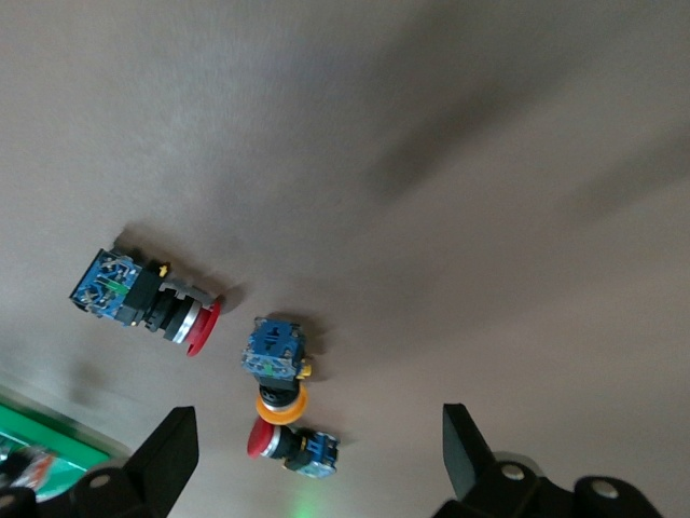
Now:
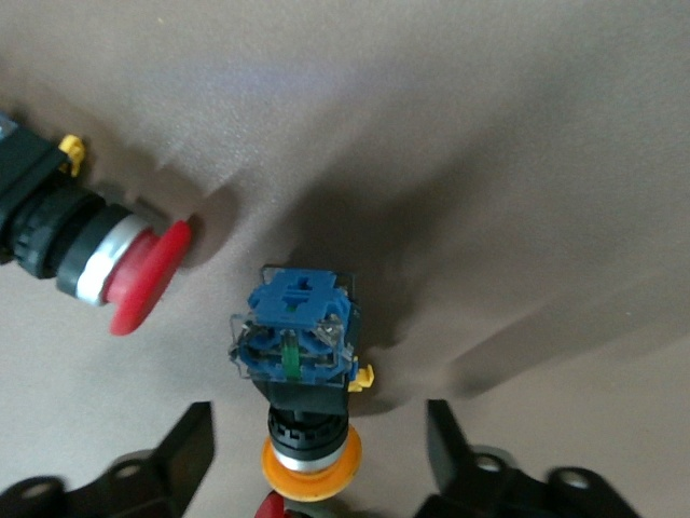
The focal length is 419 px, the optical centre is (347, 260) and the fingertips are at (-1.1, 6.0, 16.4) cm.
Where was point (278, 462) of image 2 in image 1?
[264, 406]
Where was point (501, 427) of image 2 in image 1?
[382, 390]
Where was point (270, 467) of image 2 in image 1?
[260, 408]
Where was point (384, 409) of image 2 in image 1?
[322, 379]
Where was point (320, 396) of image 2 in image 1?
[282, 382]
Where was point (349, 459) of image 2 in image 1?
[300, 405]
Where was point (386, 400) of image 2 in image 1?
[323, 376]
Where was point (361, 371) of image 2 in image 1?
[305, 368]
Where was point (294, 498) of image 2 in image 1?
[272, 422]
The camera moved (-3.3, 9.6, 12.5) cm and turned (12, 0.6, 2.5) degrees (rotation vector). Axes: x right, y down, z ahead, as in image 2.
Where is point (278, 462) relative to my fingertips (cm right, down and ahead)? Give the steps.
Match in image 1: (264, 406)
Lens distortion: small
With the camera's turn undone = (264, 406) rotated by (-12, -0.6, -2.5) degrees = (260, 518)
Shift in y = 518 − 462 = 56 px
Pixels from centre = 518 − 260 = 258 px
Depth = (focal length × move down − pixels from centre × move ahead) ÷ shift = (419 × 9.6 − 258 × 12.5) ÷ 56 = (4022.4 − 3225) ÷ 56 = 797.4 ÷ 56 = 14.2 cm
Right of the camera = (x − centre x) × depth ÷ focal length = (278 − 347) × 14.2 ÷ 419 = -2.3 cm
Down from the camera = (y − centre y) × depth ÷ focal length = (462 − 260) × 14.2 ÷ 419 = 6.8 cm
Offset = (right, down, depth) − fingertips = (-2.3, 6.8, 14.2) − (-1.1, 6.0, 16.4) = (-1.2, 0.8, -2.2) cm
If I closed now, would that point be between the fingertips? yes
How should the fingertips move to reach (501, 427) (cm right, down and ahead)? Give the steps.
Match in image 1: (382, 390)
Lens distortion: small
With the camera's turn undone = (382, 390) rotated by (-12, -0.6, -2.5) degrees = (389, 493)
Shift in x = 389 − 501 = -112 px
Pixels from centre = 389 − 347 = 42 px
Depth = (focal length × move right − pixels from centre × move ahead) ÷ shift = (419 × (-3.3) − 42 × 12.5) ÷ (-112) = (-1382.7 − 525) ÷ (-112) = -1907.7 ÷ (-112) = 17.0 cm
Right of the camera = (x − centre x) × depth ÷ focal length = (501 − 347) × 17.0 ÷ 419 = 6.2 cm
Down from the camera = (y − centre y) × depth ÷ focal length = (427 − 260) × 17.0 ÷ 419 = 6.8 cm
Offset = (right, down, depth) − fingertips = (6.2, 6.8, 17.0) − (-1.1, 6.0, 16.4) = (7.3, 0.8, 0.6) cm
If I closed now, would that point be between the fingertips? no
